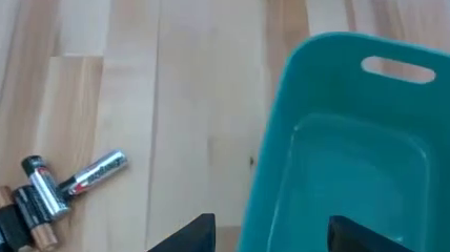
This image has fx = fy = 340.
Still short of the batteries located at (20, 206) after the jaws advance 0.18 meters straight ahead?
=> No.
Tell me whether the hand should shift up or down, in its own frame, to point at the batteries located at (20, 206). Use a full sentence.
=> For pointing at the batteries located at (20, 206), the required vertical shift in the end effector's frame is down.
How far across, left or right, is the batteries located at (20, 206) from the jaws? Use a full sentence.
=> The sideways correction needed to align the end effector with the batteries located at (20, 206) is 6.4 inches left.
